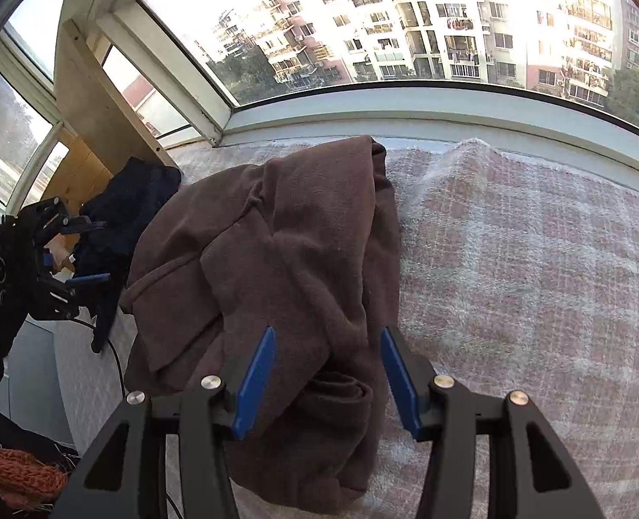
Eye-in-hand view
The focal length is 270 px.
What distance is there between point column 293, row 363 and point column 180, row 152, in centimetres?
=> around 54.1 centimetres
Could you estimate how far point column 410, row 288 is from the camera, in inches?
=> around 6.7 inches
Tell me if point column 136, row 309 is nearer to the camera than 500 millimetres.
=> yes
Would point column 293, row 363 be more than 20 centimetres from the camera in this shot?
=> no
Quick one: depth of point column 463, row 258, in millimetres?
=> around 161 millimetres
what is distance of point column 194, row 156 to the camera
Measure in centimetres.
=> around 43.7 centimetres
